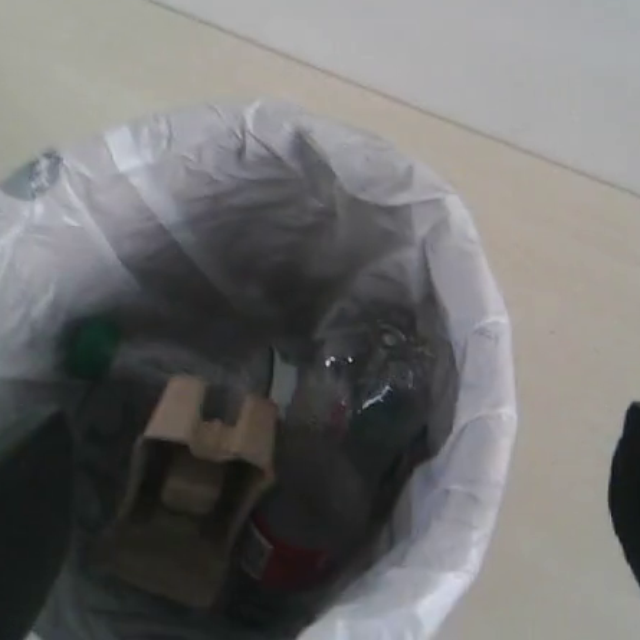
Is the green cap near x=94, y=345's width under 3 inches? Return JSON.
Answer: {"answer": true}
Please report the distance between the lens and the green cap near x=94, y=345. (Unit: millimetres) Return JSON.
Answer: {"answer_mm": 380}
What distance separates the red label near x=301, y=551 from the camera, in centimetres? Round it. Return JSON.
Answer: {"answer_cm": 35}
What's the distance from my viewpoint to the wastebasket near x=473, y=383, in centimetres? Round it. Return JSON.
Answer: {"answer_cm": 24}
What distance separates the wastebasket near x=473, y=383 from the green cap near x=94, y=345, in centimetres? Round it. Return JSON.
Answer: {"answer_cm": 23}
